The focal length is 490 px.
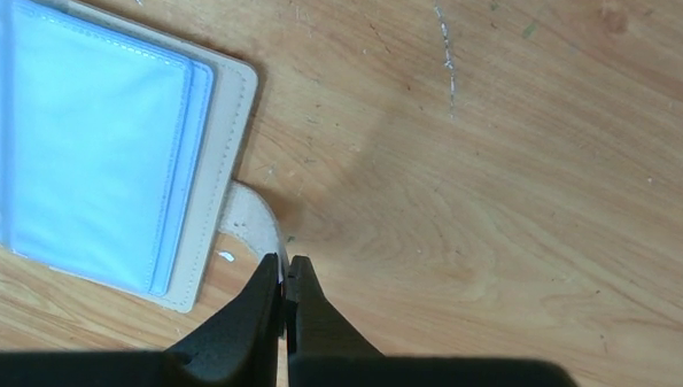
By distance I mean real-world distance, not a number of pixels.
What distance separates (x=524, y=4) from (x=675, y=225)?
88mm

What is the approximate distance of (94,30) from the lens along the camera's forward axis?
143mm

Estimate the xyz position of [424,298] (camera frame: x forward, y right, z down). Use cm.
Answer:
(18.4, 3.0, 3.9)

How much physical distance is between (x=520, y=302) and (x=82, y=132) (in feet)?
0.537

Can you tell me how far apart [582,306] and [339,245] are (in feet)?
0.294

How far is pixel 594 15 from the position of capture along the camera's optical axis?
13.5 centimetres

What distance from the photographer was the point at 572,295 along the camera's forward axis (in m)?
0.179

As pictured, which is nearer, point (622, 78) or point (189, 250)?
point (622, 78)

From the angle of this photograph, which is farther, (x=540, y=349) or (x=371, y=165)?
(x=540, y=349)

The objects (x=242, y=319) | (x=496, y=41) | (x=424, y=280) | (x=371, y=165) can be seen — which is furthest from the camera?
(x=424, y=280)

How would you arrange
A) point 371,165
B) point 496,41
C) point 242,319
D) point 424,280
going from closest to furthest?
point 242,319, point 496,41, point 371,165, point 424,280

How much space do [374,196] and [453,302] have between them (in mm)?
53

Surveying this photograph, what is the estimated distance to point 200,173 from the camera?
0.537 feet

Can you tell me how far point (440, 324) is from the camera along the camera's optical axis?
0.621ft

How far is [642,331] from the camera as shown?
0.604 feet

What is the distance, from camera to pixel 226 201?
0.169 m

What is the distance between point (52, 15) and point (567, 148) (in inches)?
6.28

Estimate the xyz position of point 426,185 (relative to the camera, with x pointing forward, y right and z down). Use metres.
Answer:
(0.162, 0.027, -0.003)

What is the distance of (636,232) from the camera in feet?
0.542

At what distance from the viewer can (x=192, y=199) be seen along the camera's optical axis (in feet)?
0.553

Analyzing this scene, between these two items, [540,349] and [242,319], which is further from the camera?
[540,349]

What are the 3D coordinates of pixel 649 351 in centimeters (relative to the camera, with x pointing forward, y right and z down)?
(18.9, 11.4, 5.9)

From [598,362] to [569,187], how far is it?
0.078 metres
